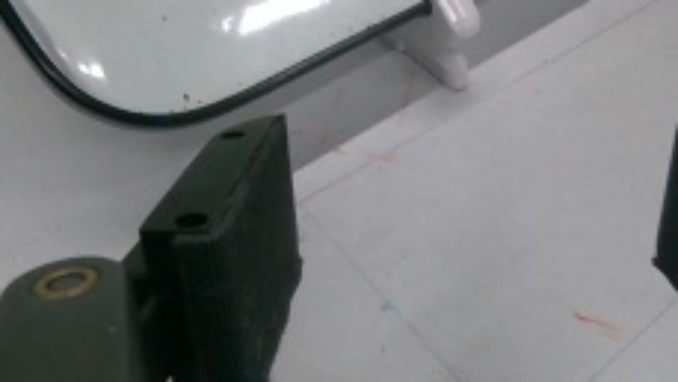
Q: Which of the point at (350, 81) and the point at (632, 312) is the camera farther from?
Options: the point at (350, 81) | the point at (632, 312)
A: the point at (350, 81)
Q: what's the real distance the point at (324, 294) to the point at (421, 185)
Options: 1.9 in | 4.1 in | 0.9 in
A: 1.9 in
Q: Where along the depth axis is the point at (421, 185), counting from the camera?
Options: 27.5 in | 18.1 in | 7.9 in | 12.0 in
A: 7.9 in
